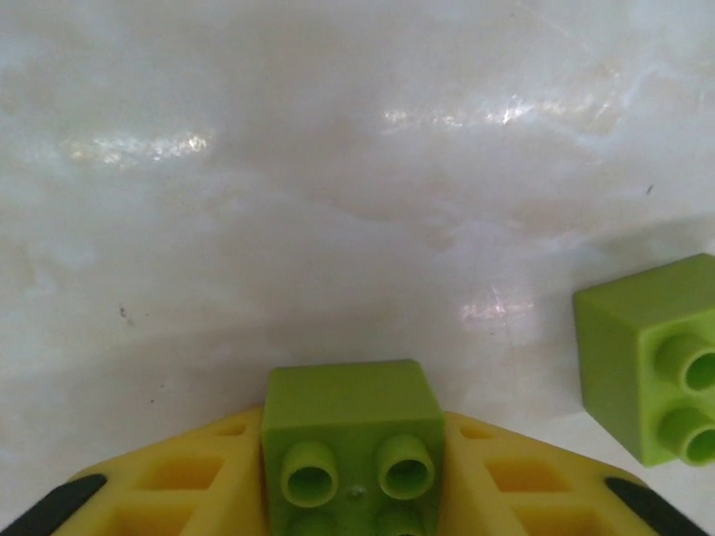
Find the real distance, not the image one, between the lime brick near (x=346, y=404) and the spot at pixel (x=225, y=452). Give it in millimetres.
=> 22 mm
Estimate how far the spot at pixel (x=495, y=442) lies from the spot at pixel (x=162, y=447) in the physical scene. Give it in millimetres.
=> 56 mm
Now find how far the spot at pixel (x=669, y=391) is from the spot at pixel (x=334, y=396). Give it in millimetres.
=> 62 mm
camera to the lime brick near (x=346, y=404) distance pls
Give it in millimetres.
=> 78 mm
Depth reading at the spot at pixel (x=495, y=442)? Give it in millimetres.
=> 75 mm
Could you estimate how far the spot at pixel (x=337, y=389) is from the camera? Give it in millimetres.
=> 83 mm
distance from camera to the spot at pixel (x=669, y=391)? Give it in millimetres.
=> 80 mm
